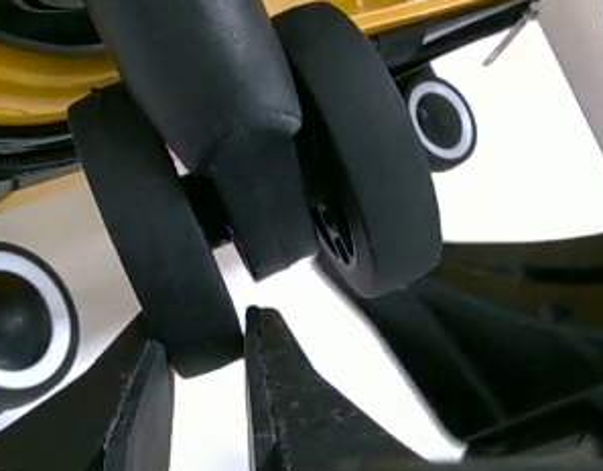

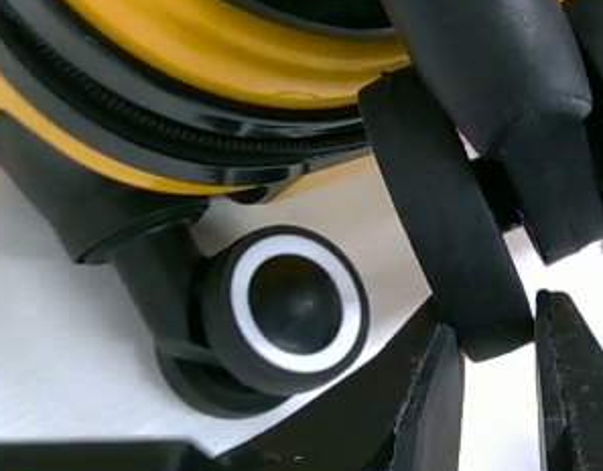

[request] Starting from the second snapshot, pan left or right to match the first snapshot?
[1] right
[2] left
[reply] 1
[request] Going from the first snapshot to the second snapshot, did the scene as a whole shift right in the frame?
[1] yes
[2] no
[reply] 1
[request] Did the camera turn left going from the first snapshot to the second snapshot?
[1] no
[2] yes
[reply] 2
